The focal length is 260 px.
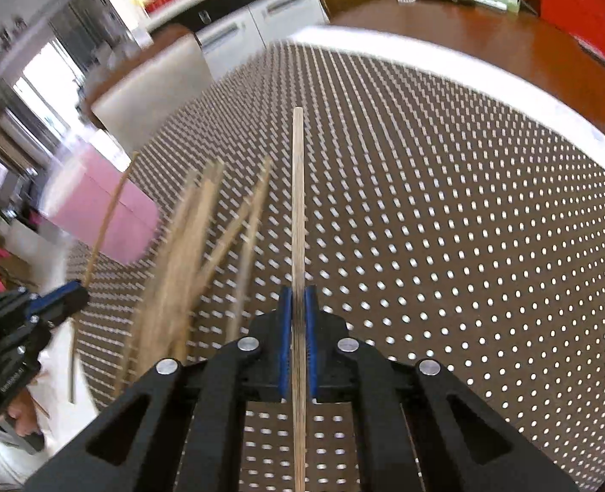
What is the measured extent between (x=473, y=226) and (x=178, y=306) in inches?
9.06

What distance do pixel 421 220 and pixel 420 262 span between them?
0.101ft

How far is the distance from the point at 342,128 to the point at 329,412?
0.750 feet

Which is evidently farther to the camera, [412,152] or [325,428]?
[412,152]

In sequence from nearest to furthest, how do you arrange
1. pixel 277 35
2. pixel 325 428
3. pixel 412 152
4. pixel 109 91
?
pixel 325 428 < pixel 412 152 < pixel 109 91 < pixel 277 35

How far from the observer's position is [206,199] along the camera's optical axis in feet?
0.751

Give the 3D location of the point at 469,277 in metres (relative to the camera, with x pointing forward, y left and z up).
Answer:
(0.145, -0.108, -0.022)

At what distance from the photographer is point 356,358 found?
7.4cm

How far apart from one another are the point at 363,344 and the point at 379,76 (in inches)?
11.35

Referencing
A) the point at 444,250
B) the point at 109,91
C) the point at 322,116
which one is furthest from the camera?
the point at 109,91

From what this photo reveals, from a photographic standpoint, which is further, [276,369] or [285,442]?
[285,442]

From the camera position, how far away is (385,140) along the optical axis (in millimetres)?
207

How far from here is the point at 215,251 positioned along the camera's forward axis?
0.673 feet

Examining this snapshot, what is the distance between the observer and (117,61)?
7.748ft

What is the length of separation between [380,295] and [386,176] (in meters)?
0.092

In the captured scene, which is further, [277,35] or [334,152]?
[277,35]

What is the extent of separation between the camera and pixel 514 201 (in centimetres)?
15.3

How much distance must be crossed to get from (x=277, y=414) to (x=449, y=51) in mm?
440

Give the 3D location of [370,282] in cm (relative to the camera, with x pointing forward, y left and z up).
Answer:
(16.4, -4.4, -2.3)

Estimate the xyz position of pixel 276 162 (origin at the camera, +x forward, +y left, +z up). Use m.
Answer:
(0.228, 0.023, 0.074)

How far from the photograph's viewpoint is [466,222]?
161mm

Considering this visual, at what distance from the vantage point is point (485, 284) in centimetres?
14.1

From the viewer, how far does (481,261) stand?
147 millimetres
